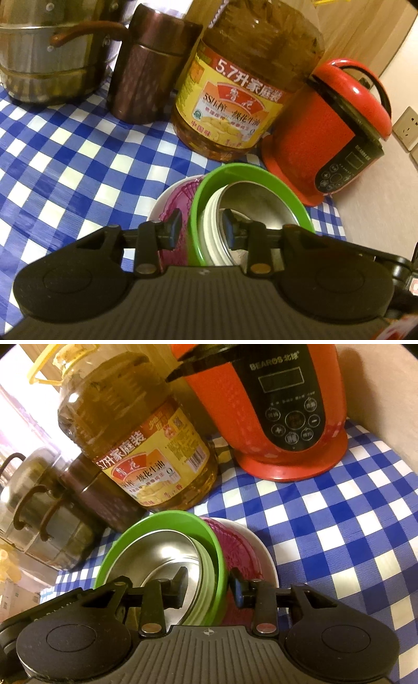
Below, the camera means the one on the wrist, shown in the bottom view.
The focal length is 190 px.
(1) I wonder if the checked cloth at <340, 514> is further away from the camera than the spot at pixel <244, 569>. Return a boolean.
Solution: true
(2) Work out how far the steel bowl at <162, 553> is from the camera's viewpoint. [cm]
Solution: approx. 18.0 centimeters
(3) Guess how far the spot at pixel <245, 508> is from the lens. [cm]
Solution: approx. 27.3 centimeters
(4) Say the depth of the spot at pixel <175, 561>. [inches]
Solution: approx. 7.1 inches
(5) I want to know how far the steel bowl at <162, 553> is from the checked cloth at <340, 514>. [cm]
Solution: approx. 20.6 centimeters
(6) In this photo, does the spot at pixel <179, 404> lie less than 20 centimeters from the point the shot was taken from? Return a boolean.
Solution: false
